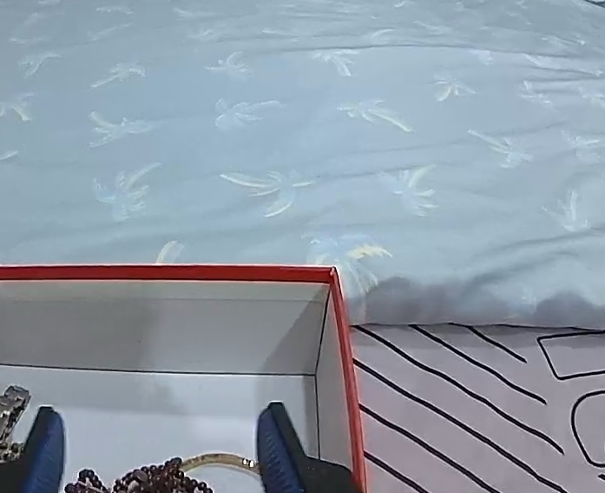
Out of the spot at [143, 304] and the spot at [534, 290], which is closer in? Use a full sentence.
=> Of the two, the spot at [143, 304] and the spot at [534, 290], the one nearest the camera is the spot at [143, 304].
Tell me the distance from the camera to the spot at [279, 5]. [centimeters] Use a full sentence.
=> In camera coordinates, the spot at [279, 5] has a depth of 55.1 centimeters.
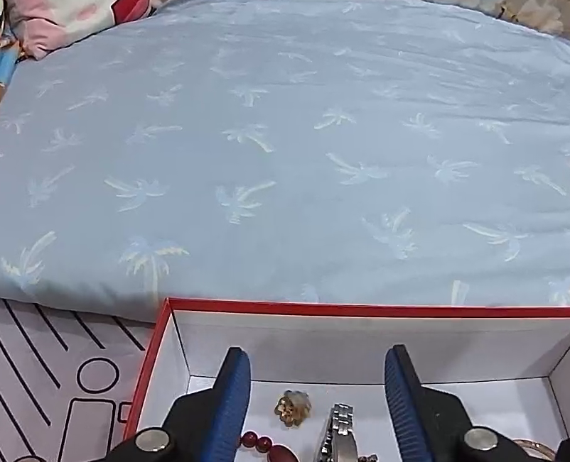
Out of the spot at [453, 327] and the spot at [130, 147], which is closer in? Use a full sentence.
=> Of the two, the spot at [453, 327] and the spot at [130, 147], the one nearest the camera is the spot at [453, 327].
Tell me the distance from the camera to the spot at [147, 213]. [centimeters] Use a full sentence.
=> In camera coordinates, the spot at [147, 213] has a depth of 28.7 centimeters.
